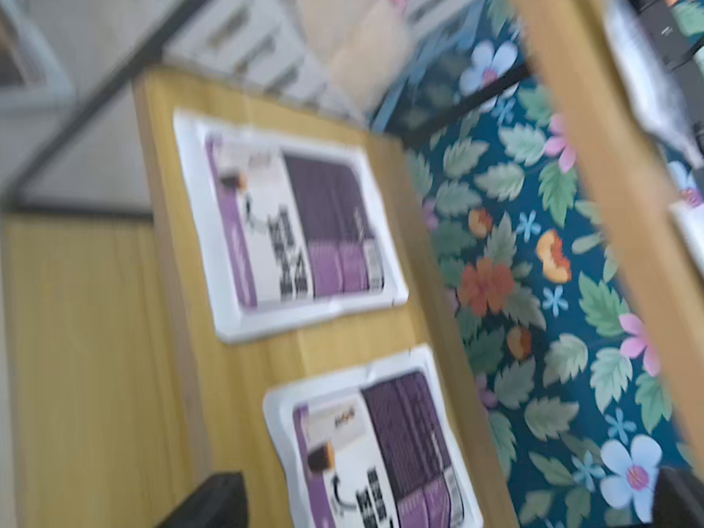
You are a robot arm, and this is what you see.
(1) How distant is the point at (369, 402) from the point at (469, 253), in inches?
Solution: approx. 17.1in
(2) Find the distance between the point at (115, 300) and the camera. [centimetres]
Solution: approx. 36.1cm
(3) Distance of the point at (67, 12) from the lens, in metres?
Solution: approx. 0.405m
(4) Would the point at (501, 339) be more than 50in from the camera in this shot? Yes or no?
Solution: no
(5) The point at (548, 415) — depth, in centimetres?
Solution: approx. 56.5cm
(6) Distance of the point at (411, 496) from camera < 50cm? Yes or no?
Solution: yes
